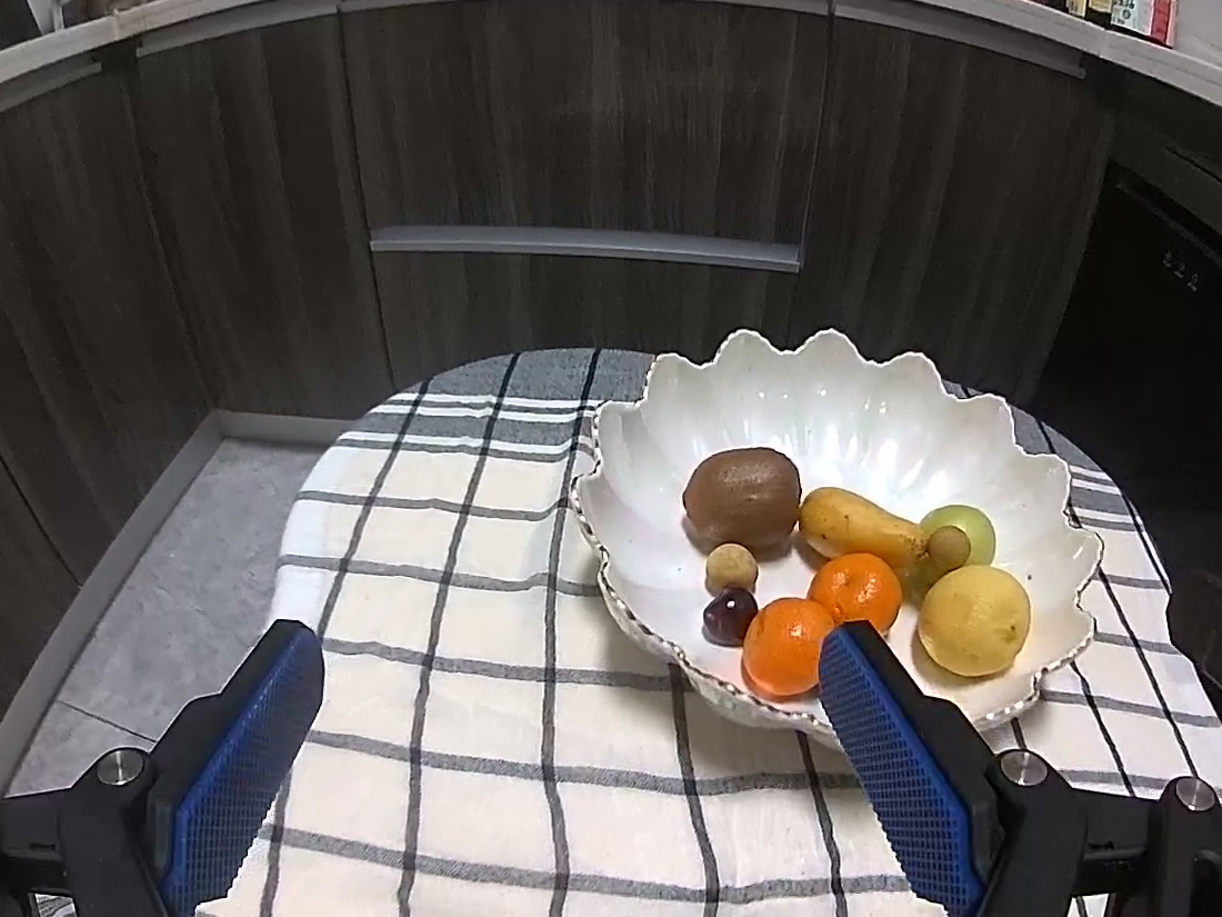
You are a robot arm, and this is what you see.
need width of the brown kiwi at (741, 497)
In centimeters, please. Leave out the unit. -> 6.3
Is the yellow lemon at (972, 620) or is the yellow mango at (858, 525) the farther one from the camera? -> yellow mango
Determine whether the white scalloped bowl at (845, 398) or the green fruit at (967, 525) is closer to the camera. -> green fruit
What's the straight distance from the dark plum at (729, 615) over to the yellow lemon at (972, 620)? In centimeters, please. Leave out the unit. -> 11.6
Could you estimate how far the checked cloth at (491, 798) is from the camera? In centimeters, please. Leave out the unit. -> 26.5
